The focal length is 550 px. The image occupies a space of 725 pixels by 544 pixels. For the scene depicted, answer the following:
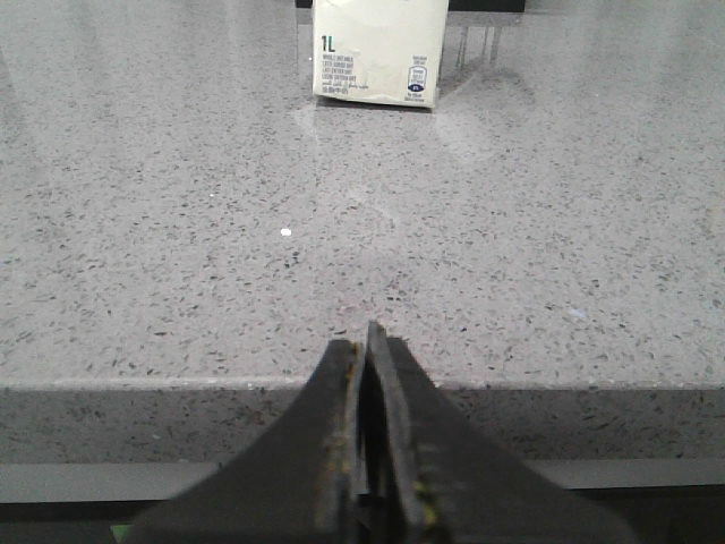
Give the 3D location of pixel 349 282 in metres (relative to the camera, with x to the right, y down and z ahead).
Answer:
(-0.005, 0.013, 0.203)

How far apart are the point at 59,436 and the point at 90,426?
1.1 centimetres

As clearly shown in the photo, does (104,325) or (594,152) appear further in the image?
(594,152)

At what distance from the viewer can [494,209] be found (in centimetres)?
24.9

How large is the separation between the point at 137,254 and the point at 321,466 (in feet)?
0.546

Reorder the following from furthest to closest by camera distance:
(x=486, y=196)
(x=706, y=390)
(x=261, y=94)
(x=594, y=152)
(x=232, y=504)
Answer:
(x=261, y=94) > (x=594, y=152) > (x=486, y=196) > (x=706, y=390) > (x=232, y=504)

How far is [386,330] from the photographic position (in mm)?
183

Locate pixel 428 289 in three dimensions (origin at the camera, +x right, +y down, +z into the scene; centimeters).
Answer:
(2.4, 1.6, 20.1)

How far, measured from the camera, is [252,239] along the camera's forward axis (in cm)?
22.3

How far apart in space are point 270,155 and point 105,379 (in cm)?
15.0

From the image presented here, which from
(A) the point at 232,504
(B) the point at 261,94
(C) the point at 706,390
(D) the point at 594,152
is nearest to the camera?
(A) the point at 232,504

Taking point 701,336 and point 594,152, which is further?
point 594,152

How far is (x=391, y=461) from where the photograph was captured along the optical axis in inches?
2.99

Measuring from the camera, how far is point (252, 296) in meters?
0.195

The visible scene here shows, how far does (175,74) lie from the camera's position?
0.376 metres

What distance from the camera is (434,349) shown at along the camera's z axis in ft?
0.582

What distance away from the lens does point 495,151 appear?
29.8 cm

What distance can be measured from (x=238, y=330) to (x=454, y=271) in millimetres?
83

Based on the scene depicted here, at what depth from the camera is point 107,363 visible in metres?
0.168

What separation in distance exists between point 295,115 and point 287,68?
8.5 cm

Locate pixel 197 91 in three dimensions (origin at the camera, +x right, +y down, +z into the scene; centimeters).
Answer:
(-10.5, -9.8, 35.3)

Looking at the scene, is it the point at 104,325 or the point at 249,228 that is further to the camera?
the point at 249,228

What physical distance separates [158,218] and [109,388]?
0.090 m
